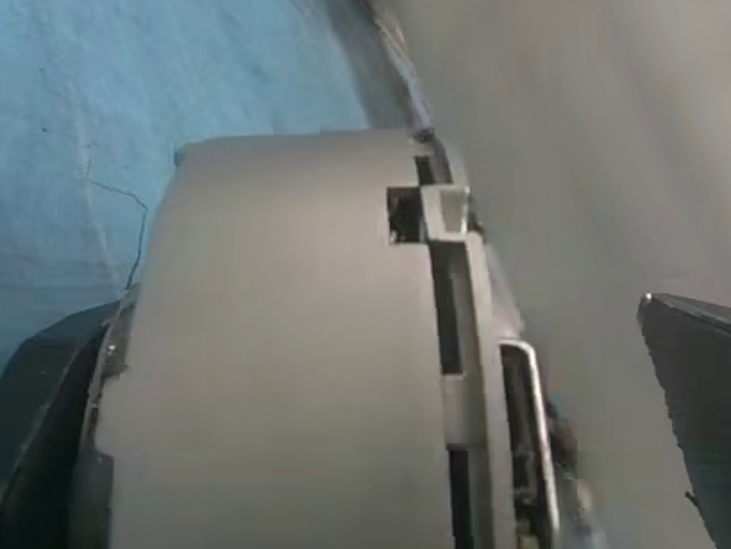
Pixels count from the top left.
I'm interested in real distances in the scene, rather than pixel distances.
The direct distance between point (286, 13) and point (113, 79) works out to 218 mm.
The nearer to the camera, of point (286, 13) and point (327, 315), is point (327, 315).
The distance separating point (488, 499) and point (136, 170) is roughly 112 mm.
